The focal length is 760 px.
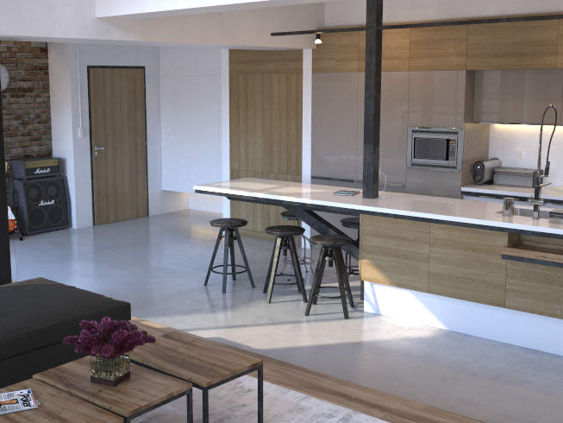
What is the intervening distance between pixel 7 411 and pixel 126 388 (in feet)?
1.71

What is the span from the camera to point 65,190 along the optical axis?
9.89m

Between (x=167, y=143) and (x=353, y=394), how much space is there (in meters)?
7.22

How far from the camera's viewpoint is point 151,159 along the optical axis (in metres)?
10.9

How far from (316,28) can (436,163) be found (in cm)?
202

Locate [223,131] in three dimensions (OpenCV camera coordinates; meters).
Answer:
(-0.72, -0.99, 9.44)

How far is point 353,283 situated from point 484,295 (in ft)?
6.02

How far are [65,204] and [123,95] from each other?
170 cm

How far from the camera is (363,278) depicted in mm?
6325

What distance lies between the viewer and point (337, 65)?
8.29 metres

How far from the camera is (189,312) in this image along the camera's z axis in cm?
635

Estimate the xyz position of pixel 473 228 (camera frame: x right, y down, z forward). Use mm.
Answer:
(1391, 122, 5675)

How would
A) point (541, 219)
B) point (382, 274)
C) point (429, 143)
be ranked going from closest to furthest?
point (541, 219) < point (382, 274) < point (429, 143)

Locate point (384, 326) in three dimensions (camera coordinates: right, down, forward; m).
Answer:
(0.80, 0.90, 6.07)

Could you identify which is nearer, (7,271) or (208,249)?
(7,271)

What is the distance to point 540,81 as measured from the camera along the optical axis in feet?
23.6

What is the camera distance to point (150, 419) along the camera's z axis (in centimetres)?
387

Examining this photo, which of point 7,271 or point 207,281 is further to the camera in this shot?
point 207,281

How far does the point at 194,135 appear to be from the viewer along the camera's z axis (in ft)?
34.5

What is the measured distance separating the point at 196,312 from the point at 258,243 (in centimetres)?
283

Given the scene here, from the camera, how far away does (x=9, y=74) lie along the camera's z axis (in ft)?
31.0

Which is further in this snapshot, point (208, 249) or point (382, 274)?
point (208, 249)

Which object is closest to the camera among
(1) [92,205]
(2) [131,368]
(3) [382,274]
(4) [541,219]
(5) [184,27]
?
(2) [131,368]
